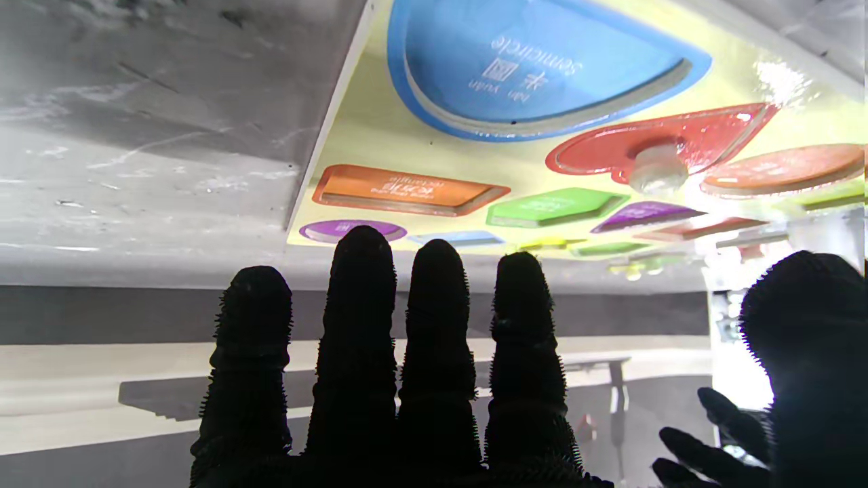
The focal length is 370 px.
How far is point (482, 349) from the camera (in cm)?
64.9
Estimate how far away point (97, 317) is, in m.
0.377
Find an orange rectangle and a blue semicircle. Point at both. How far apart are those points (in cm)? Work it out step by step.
Orange rectangle: at (407, 190), depth: about 12.9 cm
Blue semicircle: at (536, 64), depth: about 6.6 cm
Difference across the image: about 2.9 cm
Depth difference = 12.9 - 6.6 = 6.3 cm
Distance = sqrt(difference across the image^2 + depth difference^2) = sqrt(2.9^2 + 6.3^2) = 6.9 cm
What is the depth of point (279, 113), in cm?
8.4
